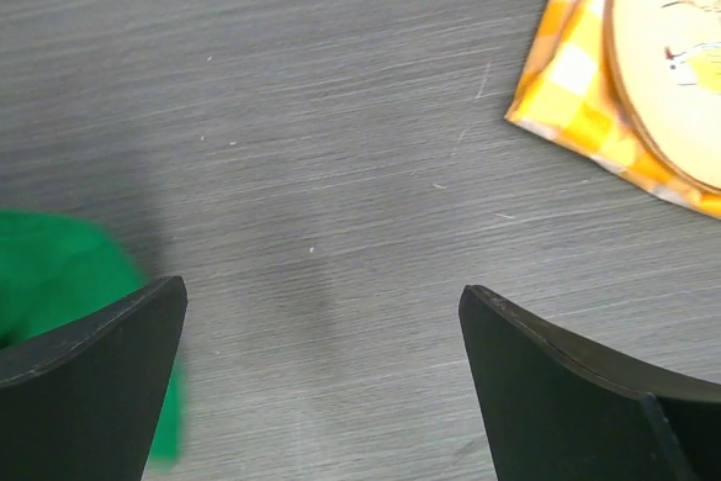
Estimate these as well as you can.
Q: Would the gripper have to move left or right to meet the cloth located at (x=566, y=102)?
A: right
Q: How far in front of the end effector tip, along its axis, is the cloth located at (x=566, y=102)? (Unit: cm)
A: 17.4 centimetres
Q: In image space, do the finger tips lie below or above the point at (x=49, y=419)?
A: above
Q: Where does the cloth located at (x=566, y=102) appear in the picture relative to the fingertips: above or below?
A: above
